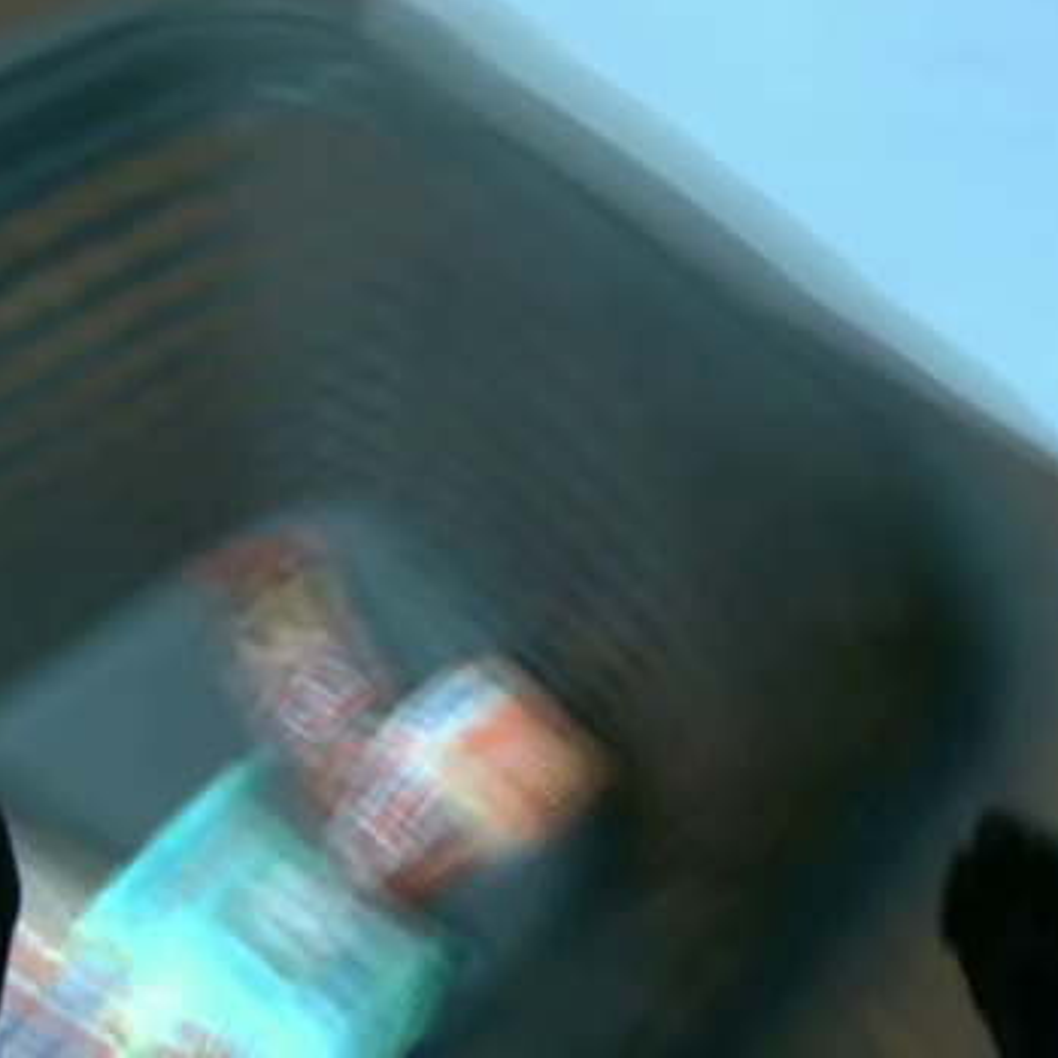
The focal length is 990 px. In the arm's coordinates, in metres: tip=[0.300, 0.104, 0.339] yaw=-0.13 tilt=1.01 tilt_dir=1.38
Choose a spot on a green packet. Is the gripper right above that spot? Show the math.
Green packet: pixel (253, 965)
Going straight down, the gripper lands at: (387, 1050)
Offset right in the image ≈ -0.051 m
Offset up in the image ≈ 0.025 m
Image right, in the arm's axes = (cos(yaw), sin(yaw)) = (cos(-0.13), sin(-0.13)) = (0.992, -0.130)
Image up, in the arm's axes = (-sin(yaw), cos(yaw)) = (0.130, 0.992)
Move = offset right × image right + offset up × image up = -0.051 × (0.992, -0.130) + 0.025 × (0.130, 0.992) = (-0.047, 0.031) m
New position = tip + move = (0.300, 0.104) + (-0.047, 0.031) = (0.253, 0.135) m
Length of the move = √((-0.047)² + 0.031²) = 0.056 m
Lined up (within 0.02 m)? 0.056 ≥ 0.02, so no
